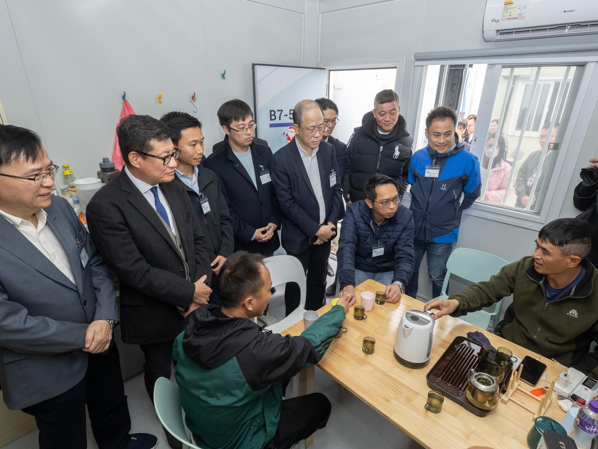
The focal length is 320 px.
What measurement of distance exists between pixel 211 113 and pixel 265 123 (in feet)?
2.28

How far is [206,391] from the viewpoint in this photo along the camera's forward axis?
1161 mm

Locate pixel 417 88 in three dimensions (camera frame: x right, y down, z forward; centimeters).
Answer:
(118, -135, 325)

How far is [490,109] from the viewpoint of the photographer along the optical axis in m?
2.88

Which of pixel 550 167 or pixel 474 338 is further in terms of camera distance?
pixel 550 167

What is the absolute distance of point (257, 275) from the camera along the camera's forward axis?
1.32 meters

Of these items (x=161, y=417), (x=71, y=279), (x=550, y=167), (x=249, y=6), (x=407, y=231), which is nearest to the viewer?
(x=161, y=417)

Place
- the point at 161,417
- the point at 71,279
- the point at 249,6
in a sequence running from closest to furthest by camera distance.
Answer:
the point at 161,417 → the point at 71,279 → the point at 249,6

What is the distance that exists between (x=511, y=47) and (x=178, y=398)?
330cm

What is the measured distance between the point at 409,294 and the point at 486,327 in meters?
0.65

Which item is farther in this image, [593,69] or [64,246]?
[593,69]

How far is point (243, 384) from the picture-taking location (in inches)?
44.9

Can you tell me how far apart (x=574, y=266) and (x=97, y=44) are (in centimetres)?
350

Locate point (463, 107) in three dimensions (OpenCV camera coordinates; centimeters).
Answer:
(178, -127, 356)

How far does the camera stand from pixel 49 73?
2.37 metres

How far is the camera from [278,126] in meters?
3.95

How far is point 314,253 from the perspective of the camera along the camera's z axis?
2.79 m

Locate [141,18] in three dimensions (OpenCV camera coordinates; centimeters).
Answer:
(-136, -178, 276)

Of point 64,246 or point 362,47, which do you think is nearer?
point 64,246

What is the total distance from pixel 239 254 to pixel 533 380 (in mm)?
1315

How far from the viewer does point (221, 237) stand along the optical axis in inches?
87.9

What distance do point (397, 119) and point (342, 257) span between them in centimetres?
151

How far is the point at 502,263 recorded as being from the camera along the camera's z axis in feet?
7.37
